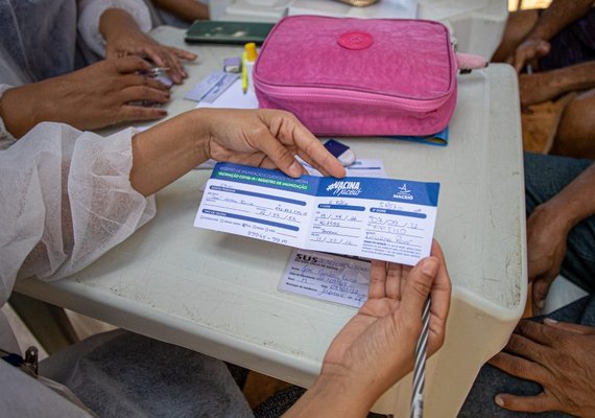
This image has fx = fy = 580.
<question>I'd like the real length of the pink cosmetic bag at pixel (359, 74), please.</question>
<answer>About 20.9cm.</answer>
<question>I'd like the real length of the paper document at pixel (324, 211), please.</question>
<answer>About 19.6cm.</answer>
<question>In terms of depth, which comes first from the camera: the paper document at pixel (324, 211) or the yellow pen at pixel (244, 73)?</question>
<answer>The paper document.</answer>
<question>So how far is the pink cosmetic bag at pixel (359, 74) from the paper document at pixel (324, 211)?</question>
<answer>About 17.3cm.</answer>
